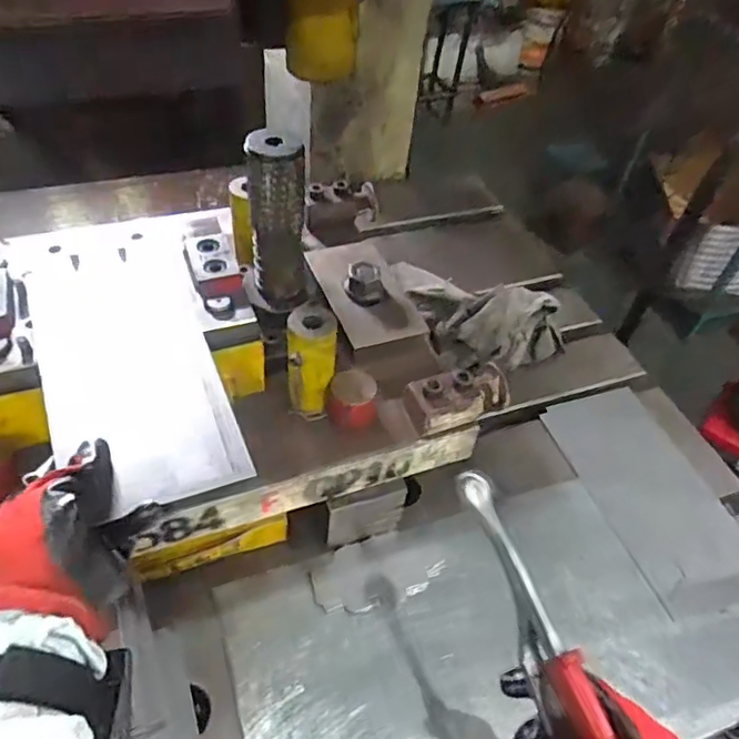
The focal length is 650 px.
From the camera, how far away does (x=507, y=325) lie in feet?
2.55

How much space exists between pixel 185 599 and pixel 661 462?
0.52m

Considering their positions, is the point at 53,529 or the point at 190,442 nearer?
the point at 53,529

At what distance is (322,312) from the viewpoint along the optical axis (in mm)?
528

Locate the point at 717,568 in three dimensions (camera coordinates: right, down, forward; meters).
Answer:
(0.355, 0.203, 0.663)

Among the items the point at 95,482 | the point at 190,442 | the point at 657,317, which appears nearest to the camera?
the point at 95,482

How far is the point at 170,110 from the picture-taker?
6.268 feet

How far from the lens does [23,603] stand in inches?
12.99

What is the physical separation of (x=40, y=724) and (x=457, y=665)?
1.186 feet

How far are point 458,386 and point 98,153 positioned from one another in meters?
1.88

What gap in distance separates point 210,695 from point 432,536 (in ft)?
0.81

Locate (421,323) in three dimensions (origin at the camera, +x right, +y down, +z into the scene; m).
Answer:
(0.051, -0.046, 0.643)

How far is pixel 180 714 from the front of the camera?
0.53m

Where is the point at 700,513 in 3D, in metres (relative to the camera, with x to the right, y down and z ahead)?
(0.355, 0.154, 0.695)

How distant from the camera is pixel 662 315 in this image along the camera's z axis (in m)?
2.37

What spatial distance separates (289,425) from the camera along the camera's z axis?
571 mm

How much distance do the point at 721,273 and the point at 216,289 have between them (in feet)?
6.81

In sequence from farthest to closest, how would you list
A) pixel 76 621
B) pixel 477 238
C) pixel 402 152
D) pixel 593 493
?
pixel 402 152, pixel 477 238, pixel 593 493, pixel 76 621

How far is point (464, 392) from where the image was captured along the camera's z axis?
0.57 m

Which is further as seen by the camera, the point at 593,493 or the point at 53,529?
the point at 593,493

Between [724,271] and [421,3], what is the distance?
1661 millimetres

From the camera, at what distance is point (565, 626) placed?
606 millimetres

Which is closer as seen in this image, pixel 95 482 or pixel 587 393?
pixel 95 482
